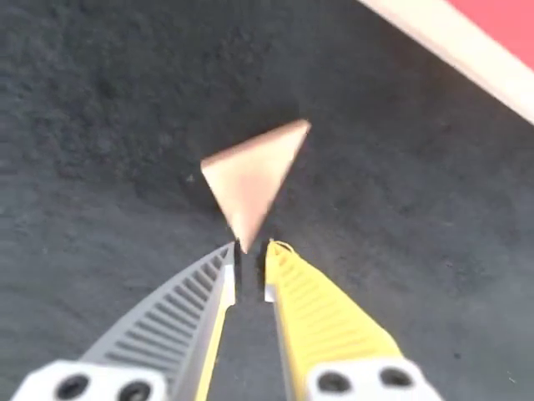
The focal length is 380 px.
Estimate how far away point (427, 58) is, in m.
0.12
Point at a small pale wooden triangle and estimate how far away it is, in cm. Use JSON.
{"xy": [255, 171], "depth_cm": 12.1}
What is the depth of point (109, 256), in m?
0.13
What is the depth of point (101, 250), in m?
0.12
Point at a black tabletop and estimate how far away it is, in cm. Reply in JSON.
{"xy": [100, 125], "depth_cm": 10.7}
